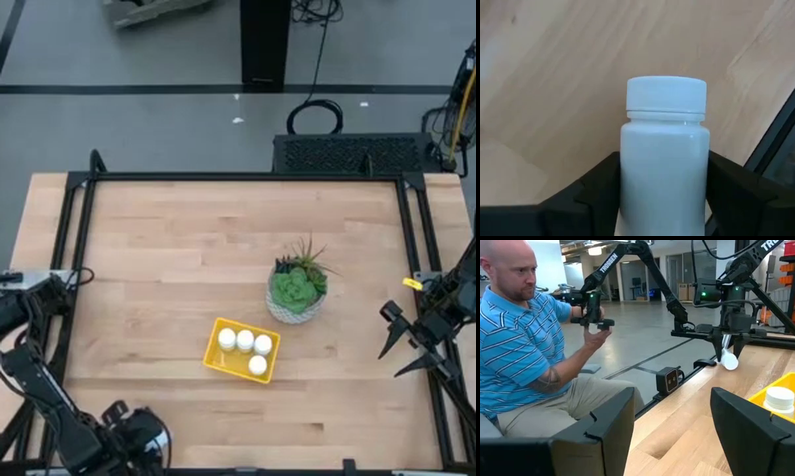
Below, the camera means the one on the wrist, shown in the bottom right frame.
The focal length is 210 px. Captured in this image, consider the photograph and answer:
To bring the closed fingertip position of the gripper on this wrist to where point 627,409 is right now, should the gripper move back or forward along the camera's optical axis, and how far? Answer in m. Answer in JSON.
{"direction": "back", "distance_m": 0.021}

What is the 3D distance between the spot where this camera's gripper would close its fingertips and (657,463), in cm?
23.1

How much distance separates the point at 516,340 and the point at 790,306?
8.560 ft

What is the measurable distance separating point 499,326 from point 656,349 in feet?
9.546

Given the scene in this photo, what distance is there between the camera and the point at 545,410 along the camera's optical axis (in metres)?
0.750

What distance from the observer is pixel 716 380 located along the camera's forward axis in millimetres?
507

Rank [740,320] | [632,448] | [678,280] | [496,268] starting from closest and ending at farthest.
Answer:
[632,448] < [740,320] < [496,268] < [678,280]

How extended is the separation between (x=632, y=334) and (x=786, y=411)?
13.902 feet

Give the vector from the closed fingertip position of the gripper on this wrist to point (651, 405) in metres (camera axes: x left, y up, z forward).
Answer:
(-0.012, -0.079, 0.334)

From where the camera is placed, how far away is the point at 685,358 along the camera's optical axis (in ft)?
9.674

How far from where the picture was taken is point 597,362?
3153 mm

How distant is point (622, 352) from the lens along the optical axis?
137.58 inches

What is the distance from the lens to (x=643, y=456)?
0.314 metres

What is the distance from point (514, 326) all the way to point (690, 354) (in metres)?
2.692

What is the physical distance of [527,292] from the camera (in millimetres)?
644

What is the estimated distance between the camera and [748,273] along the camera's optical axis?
1.684 feet

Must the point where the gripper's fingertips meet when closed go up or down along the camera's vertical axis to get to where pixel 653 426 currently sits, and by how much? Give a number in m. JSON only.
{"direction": "down", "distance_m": 0.103}

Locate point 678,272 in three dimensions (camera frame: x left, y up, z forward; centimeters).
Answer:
(-101.6, 211.0, 517.7)

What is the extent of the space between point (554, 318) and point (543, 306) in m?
0.050

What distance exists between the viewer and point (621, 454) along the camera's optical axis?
0.081 metres

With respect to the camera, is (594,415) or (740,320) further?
(740,320)

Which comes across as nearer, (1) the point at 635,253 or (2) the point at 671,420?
(2) the point at 671,420

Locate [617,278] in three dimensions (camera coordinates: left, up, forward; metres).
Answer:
(0.533, 2.147, 5.817)

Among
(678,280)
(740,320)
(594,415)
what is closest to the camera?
(594,415)

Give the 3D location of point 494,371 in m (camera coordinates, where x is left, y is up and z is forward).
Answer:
(0.411, -0.041, 0.634)

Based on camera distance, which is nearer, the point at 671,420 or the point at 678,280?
the point at 671,420

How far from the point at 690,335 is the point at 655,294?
5231mm
